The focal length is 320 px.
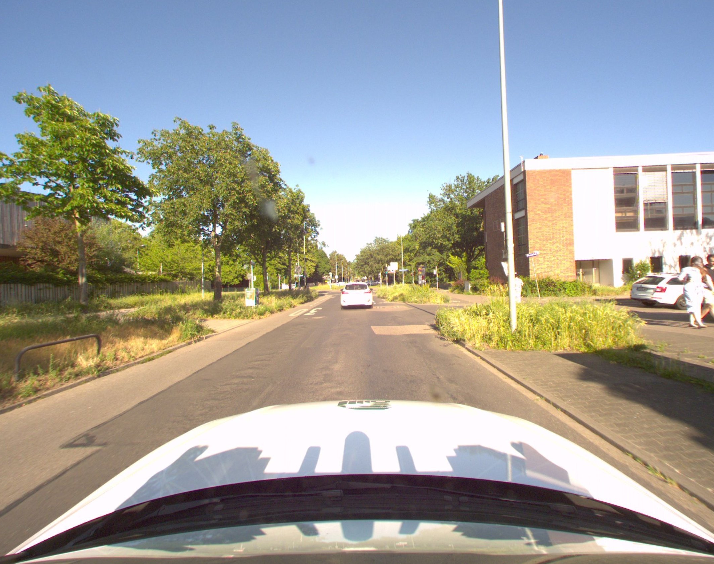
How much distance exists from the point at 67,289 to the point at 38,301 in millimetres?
1775

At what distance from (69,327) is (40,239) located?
46.4 ft

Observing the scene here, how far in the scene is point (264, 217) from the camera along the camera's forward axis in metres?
17.8

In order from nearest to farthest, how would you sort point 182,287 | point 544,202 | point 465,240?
point 544,202 → point 182,287 → point 465,240

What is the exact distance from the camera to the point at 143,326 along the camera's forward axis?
9333 mm

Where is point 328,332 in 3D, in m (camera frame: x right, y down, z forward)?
(-0.83, 1.44, 9.32)

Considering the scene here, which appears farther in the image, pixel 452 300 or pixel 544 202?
pixel 544 202

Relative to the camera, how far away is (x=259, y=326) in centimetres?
1207

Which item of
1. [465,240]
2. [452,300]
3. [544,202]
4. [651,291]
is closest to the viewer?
[651,291]

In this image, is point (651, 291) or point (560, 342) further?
point (651, 291)

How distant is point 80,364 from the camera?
594cm

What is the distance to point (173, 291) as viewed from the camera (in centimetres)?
2906

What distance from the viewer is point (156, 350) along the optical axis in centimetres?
775

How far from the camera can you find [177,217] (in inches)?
567

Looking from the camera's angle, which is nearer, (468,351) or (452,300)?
(468,351)

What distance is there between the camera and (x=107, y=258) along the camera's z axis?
939 inches

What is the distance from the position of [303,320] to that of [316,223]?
963 inches

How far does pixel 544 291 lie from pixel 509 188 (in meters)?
16.0

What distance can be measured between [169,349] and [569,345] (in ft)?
29.1

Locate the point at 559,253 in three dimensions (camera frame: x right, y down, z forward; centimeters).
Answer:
(1557, -215, 2468)

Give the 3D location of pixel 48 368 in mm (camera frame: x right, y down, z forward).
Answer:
(-5202, 1436, 5516)

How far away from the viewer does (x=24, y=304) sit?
1478cm

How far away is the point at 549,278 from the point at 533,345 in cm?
1652
